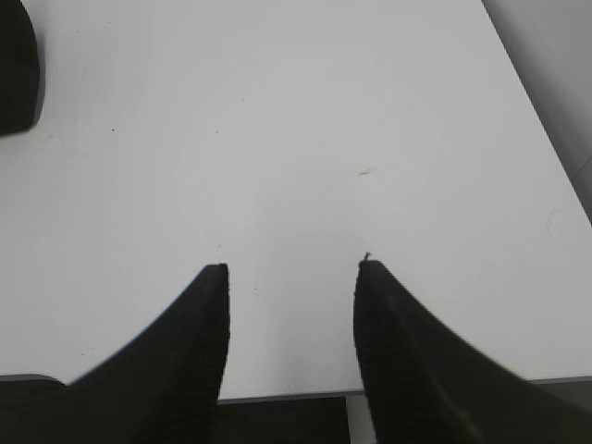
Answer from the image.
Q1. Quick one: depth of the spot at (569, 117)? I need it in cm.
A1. Somewhere near 40.7 cm.

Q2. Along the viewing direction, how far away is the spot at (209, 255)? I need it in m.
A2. The depth is 0.343 m.

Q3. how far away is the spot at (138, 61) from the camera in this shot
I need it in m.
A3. About 0.450 m from the camera.

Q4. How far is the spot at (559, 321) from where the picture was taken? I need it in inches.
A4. The camera is 12.4 in from the spot at (559, 321).

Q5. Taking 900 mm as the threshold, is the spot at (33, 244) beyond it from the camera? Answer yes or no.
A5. No

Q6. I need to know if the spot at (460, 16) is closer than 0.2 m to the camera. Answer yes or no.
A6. No

